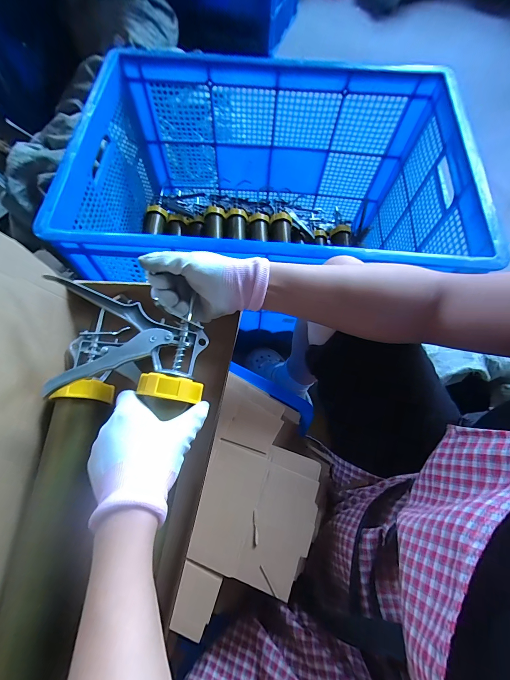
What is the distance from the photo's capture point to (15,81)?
45.74 inches

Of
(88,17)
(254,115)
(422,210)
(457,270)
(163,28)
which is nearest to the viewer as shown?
(457,270)

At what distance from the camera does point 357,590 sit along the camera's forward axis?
290mm

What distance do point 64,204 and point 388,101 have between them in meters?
0.813

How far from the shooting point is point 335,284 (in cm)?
33.3

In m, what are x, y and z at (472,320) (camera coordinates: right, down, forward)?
(0.221, -0.018, 0.302)

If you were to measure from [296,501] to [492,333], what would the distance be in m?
0.279

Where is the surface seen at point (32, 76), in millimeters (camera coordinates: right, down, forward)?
(-891, -1046, 1177)

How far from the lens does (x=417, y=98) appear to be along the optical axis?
77.8 cm

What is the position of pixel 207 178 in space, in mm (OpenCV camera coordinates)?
(-166, -545, 1007)

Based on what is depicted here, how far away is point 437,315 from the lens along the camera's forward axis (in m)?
0.318

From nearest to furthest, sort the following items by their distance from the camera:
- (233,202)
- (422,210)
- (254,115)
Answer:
(422,210) < (254,115) < (233,202)

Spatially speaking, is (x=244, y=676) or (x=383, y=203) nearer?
(x=244, y=676)

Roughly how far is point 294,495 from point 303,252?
36.5 centimetres

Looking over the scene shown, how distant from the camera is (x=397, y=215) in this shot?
886 millimetres

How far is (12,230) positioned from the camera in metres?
0.973

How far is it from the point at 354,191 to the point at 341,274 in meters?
0.835

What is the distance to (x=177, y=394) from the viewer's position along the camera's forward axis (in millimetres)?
283

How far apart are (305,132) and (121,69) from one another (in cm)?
50.4

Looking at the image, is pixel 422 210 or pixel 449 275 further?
pixel 422 210

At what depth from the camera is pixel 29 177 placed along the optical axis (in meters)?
0.741

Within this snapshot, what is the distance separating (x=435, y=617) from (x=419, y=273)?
304 mm
